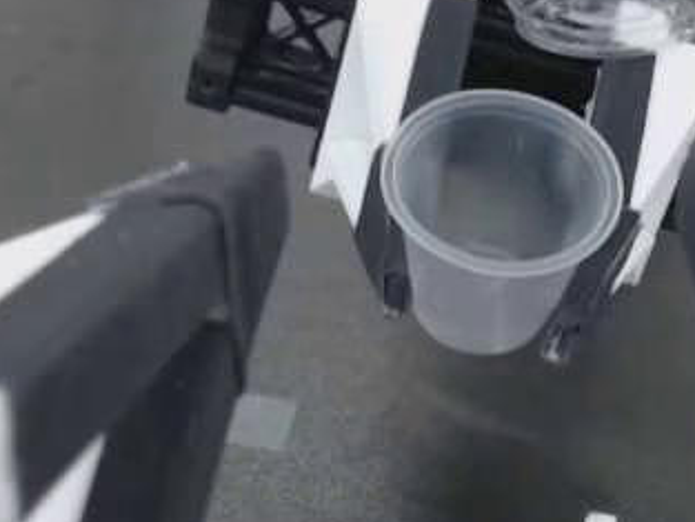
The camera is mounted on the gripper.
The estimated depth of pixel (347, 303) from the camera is 473 millimeters.
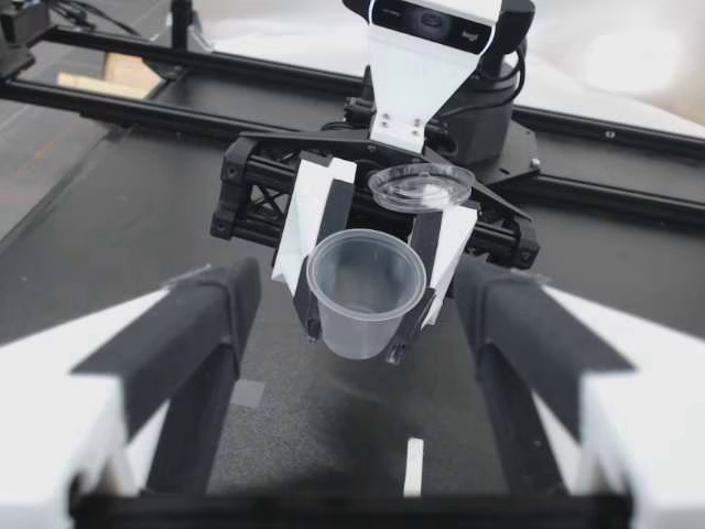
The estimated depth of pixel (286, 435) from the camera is 400 millimeters.
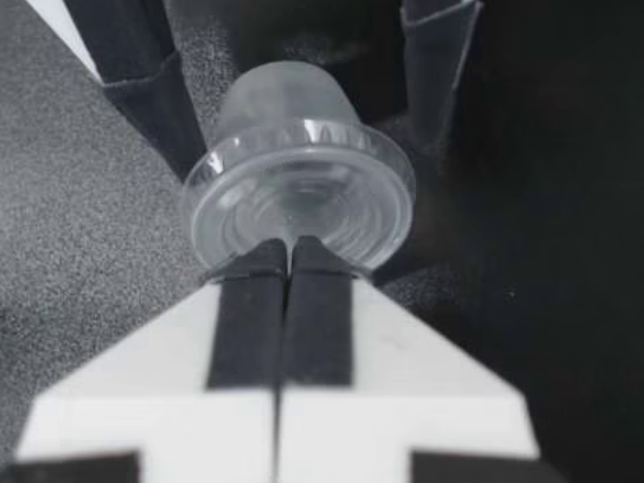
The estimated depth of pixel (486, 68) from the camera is 184 millimeters.
